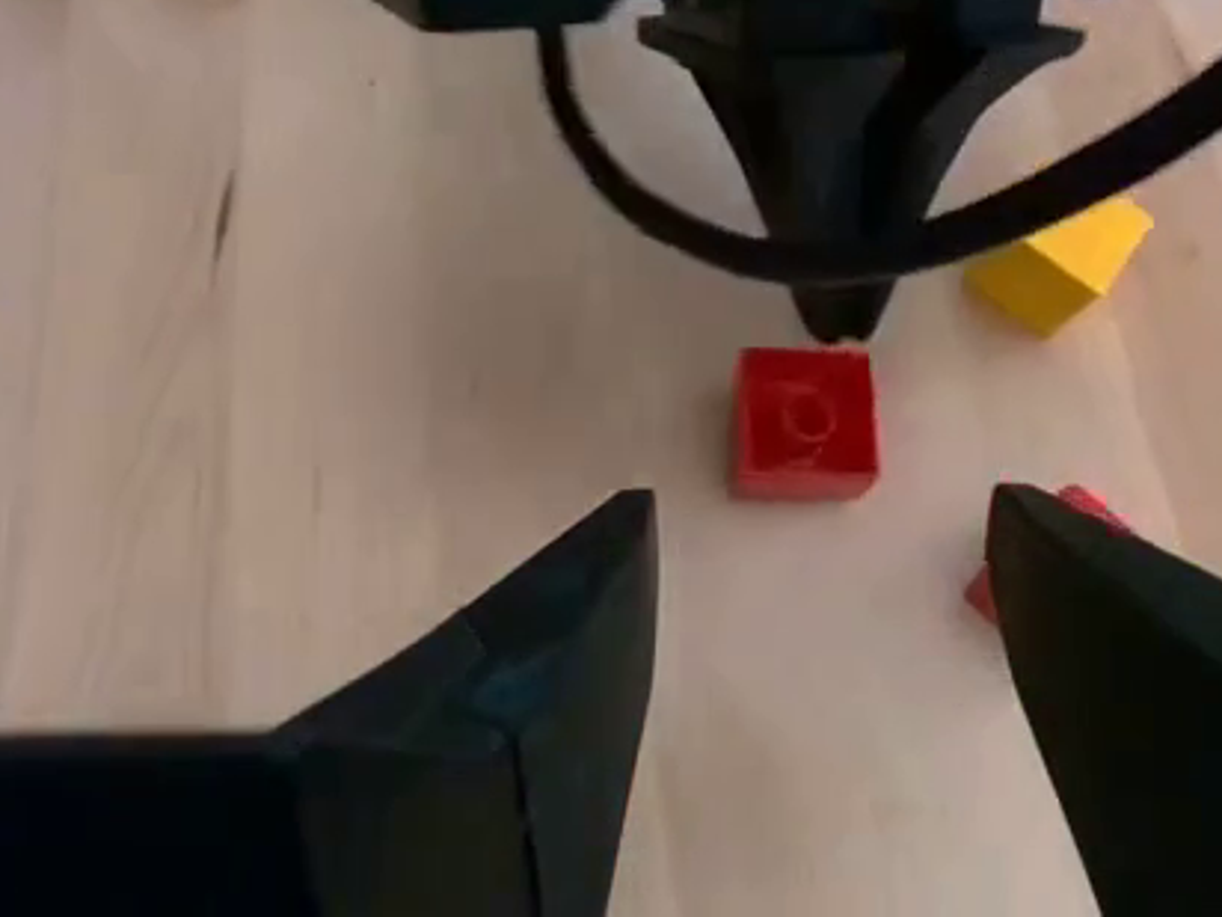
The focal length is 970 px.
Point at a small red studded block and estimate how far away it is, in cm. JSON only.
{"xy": [802, 387], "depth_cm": 23.0}
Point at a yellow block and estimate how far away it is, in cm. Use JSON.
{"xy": [1045, 277], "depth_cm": 24.9}
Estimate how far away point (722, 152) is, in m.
0.277
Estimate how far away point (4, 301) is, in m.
0.236
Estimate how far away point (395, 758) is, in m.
0.044
